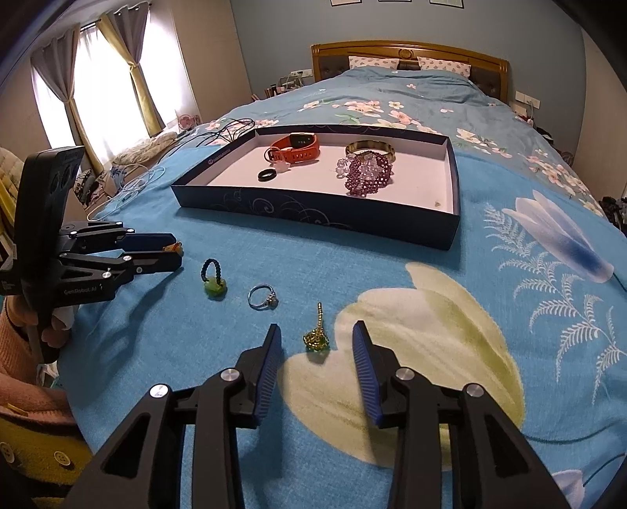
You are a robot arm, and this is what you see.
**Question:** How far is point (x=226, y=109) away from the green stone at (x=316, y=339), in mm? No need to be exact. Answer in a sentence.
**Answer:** The direct distance between point (x=226, y=109) and the green stone at (x=316, y=339) works out to 2904mm.

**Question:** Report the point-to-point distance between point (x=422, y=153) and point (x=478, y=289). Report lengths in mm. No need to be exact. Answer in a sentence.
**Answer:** distance from point (x=422, y=153) to point (x=478, y=289) is roughly 210mm

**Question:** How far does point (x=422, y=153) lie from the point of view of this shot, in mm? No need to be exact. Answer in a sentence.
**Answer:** In camera coordinates, point (x=422, y=153) has a depth of 260mm.

